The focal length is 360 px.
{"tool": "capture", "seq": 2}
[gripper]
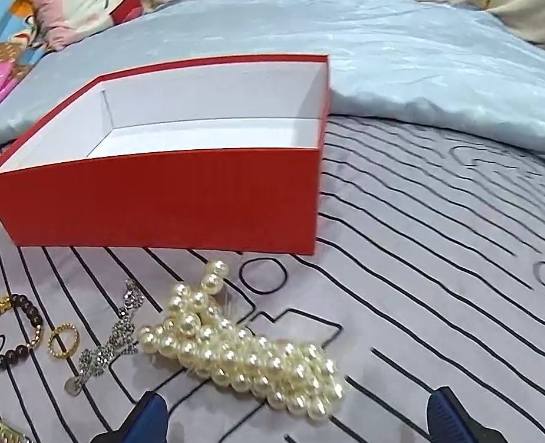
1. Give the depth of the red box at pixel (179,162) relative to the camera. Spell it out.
Seventeen centimetres.
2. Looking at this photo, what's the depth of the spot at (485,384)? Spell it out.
Thirteen centimetres.
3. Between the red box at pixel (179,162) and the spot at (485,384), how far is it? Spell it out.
Eighteen centimetres.
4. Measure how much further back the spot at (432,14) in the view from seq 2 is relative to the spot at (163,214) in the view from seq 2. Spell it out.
Fifty-six centimetres.
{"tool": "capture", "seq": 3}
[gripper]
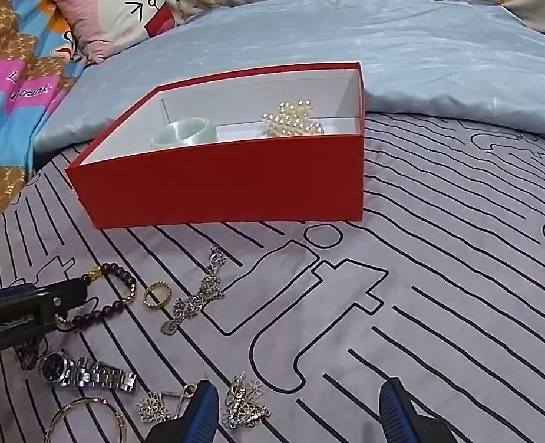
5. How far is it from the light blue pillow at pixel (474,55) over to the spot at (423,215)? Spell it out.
Forty-one centimetres.
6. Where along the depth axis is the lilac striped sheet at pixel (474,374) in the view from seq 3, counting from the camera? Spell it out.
Fifteen centimetres.
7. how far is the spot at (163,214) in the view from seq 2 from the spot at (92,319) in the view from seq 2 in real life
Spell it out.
Seven centimetres.
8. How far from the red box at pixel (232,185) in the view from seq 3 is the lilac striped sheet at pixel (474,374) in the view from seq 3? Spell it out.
Nineteen centimetres.
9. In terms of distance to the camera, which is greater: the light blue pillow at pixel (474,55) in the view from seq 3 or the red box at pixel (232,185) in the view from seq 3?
The light blue pillow.
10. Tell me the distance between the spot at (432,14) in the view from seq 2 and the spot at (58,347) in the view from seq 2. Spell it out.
Ninety-eight centimetres.
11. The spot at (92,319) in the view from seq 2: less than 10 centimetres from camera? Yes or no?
No.
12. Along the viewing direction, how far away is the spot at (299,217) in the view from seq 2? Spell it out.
Eighteen centimetres.
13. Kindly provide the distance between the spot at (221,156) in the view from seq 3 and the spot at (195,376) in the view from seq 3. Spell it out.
Fourteen centimetres.
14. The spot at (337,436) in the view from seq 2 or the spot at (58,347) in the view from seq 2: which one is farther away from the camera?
The spot at (58,347) in the view from seq 2.
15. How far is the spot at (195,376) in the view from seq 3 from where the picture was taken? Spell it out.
Eighteen centimetres.
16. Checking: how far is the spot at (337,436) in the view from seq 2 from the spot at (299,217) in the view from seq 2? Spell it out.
Eleven centimetres.
